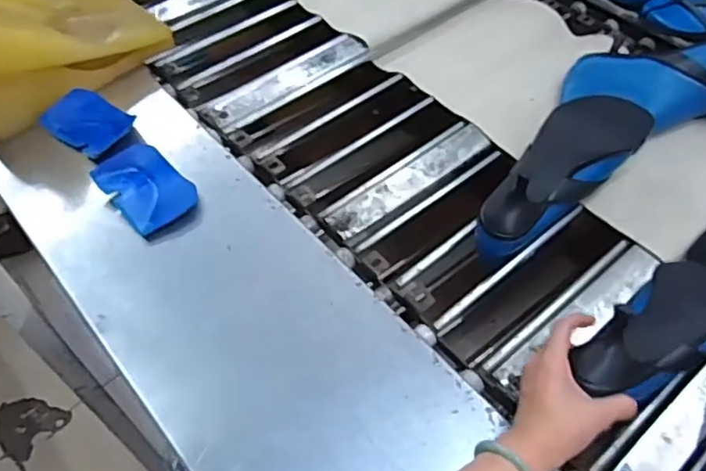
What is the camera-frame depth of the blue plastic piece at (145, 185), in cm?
70.7
